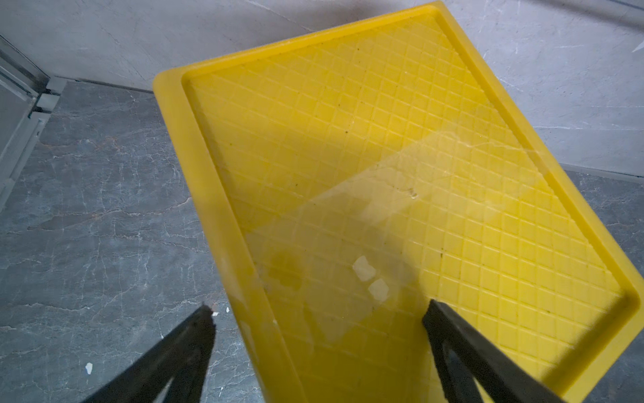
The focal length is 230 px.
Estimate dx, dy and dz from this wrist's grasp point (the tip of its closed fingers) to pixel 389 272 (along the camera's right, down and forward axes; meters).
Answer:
(0.030, -0.018, 0.002)

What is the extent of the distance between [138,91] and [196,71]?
0.326 metres

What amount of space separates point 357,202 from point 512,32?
0.897 ft

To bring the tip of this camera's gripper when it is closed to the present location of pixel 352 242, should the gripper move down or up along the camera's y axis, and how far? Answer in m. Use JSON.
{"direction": "up", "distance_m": 0.030}

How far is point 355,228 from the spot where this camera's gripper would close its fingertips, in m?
0.039

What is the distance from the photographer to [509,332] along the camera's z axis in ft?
0.317

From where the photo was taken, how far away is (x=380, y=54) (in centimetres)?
13.3

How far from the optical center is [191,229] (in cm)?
29.4

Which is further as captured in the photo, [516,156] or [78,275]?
[78,275]

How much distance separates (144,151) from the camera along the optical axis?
1.024ft

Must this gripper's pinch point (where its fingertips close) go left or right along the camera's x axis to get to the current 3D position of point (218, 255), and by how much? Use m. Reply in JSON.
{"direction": "left", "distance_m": 0.040}

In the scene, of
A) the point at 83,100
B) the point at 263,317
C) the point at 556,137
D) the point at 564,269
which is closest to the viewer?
the point at 263,317

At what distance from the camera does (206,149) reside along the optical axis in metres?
0.098

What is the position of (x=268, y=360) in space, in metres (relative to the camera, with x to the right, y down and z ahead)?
(-0.019, 0.056, 0.080)

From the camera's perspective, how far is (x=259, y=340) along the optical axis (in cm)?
8.1

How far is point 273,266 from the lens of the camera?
0.296ft

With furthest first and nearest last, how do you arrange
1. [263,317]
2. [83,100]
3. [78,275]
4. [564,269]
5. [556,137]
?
[556,137] > [83,100] > [78,275] > [564,269] > [263,317]

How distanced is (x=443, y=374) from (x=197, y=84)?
0.516 ft

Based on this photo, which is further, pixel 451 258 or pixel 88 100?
pixel 88 100

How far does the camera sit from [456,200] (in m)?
0.112

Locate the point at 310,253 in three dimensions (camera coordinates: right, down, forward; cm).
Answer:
(-0.5, 2.4, 9.5)

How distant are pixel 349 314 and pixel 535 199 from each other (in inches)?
4.52

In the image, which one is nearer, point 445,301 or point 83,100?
point 445,301

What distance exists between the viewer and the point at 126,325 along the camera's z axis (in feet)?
0.839

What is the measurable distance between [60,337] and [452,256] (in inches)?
15.31

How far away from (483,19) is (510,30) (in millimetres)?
33

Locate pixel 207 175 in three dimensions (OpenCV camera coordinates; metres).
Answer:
(-0.048, -0.007, 0.095)
